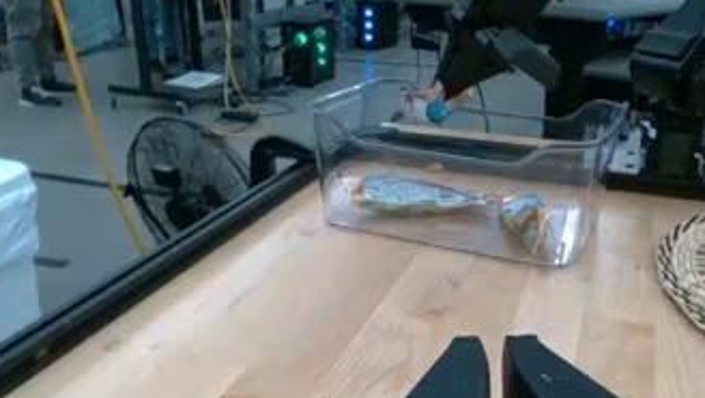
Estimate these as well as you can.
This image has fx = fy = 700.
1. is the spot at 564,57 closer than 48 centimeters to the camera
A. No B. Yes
A. No
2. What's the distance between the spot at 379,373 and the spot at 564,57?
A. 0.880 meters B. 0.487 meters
A. 0.880 meters
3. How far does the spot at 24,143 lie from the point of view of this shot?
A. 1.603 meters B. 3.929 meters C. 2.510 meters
B. 3.929 meters
